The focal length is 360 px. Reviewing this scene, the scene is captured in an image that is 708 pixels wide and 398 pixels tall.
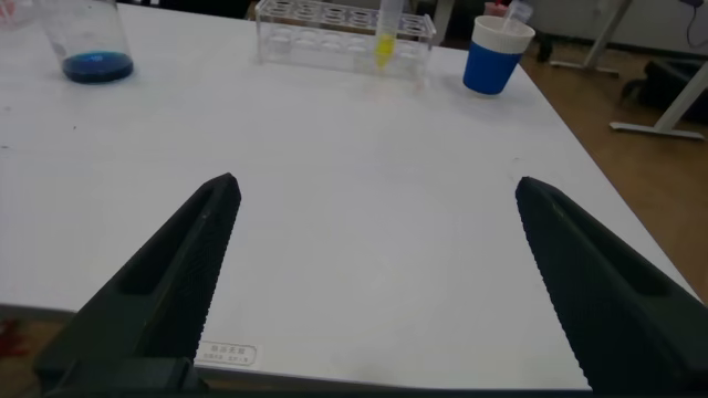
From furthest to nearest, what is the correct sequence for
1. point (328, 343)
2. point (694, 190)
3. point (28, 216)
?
point (694, 190) → point (28, 216) → point (328, 343)

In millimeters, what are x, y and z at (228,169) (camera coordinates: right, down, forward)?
(-116, -32, 338)

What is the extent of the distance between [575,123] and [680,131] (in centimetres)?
73.4

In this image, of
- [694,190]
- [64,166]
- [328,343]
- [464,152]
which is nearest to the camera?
[328,343]

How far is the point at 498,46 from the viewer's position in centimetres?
45.0

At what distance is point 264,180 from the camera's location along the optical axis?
1.093ft

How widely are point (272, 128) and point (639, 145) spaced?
2.330 meters

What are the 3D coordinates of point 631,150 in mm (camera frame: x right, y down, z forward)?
(1517, -284, 1925)

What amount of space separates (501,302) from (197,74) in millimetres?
440

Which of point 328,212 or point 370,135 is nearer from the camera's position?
point 328,212

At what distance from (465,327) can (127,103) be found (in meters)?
0.412

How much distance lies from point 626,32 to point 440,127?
3.891 m

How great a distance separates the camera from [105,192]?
299mm

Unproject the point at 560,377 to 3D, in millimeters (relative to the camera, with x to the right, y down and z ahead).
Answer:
(136, 113, 231)

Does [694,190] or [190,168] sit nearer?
[190,168]

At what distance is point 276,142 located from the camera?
37.8 cm

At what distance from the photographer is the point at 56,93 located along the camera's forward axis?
0.395 m

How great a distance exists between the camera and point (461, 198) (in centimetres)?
34.8

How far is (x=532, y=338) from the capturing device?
24.9 centimetres

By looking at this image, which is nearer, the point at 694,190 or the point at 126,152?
the point at 126,152

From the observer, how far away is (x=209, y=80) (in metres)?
0.457

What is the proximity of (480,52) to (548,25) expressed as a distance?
339.1cm

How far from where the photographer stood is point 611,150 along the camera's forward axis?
6.229ft
